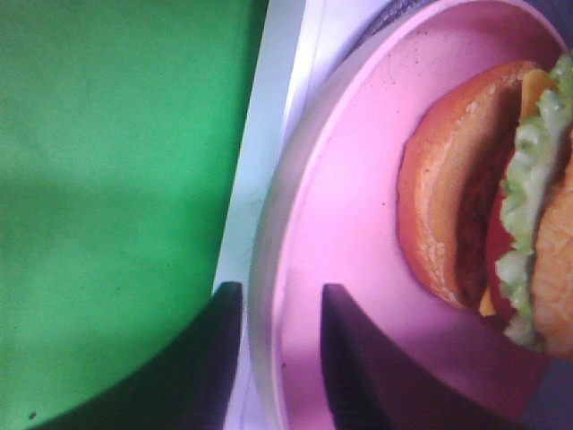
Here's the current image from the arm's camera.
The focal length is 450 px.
Query: aim check on the round pink plate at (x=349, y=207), tolerance 15 millimeters
Result: No
Query: In this wrist-cam shot, is the burger on the left or the right side of the fingers?
Result: Right
Query: How much does the wrist need to advance for the fingertips to be even with the round pink plate (millimetres)?
Result: 68 millimeters
Query: Please report the distance between the lens and the burger. I need it in millimetres.
Result: 184 millimeters
Query: How far above or below the gripper's pointing line does the burger sit in the in-hand camera (millimetres)?
Result: Up 4 millimeters
